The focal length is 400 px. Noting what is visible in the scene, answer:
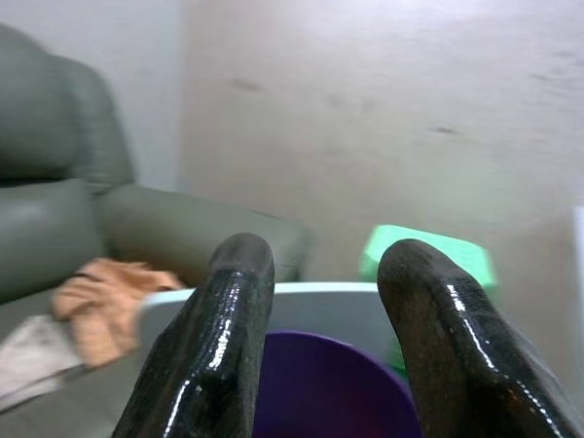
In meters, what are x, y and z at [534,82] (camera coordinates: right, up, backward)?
(0.556, 0.313, -0.887)

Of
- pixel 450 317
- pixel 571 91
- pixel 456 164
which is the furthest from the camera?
pixel 456 164

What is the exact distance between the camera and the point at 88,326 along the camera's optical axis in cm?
76.4

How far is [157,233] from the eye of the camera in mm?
941

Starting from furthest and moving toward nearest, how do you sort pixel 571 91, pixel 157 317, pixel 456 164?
1. pixel 456 164
2. pixel 571 91
3. pixel 157 317

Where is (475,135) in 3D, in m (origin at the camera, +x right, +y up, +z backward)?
(0.456, 0.207, -0.967)

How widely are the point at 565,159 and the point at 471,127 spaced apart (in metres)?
0.218

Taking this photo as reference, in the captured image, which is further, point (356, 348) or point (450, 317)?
point (356, 348)

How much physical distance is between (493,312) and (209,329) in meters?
0.047

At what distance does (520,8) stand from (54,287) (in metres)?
1.232

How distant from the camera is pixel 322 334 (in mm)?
581

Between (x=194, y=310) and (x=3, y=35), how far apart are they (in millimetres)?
1122

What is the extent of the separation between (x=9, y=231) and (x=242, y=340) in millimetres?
989

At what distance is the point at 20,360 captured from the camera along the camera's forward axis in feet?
2.198

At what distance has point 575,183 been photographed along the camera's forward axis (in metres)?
0.876

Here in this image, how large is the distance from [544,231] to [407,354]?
3.329 feet

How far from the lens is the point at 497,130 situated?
37.01 inches

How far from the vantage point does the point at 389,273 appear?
0.096 m

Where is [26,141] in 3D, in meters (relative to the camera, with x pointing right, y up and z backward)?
(-0.589, 0.172, -0.875)

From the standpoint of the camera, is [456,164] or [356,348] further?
[456,164]

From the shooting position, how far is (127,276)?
0.881m

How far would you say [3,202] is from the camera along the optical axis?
860 millimetres

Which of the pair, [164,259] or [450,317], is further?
[164,259]
